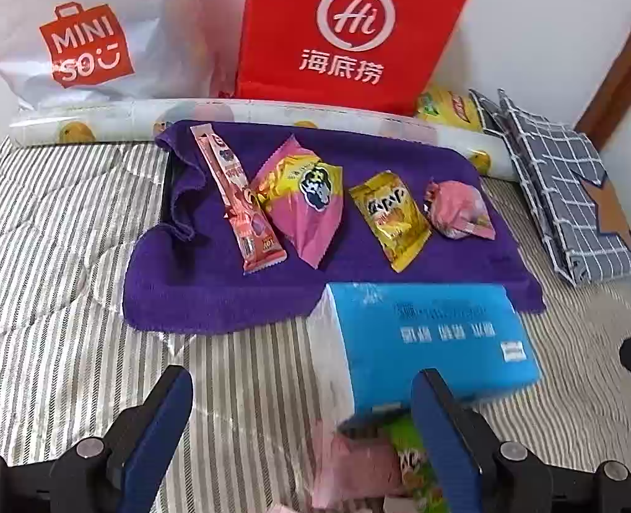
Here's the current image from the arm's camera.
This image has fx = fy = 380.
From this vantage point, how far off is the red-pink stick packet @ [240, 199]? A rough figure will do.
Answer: 28 cm.
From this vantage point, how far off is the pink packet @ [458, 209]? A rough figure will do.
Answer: 35 cm.
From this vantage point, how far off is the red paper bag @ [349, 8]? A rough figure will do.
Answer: 34 cm.
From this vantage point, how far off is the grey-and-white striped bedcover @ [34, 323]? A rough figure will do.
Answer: 23 cm.
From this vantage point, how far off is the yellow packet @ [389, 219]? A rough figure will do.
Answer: 33 cm.
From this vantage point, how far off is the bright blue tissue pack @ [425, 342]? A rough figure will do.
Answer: 23 cm.
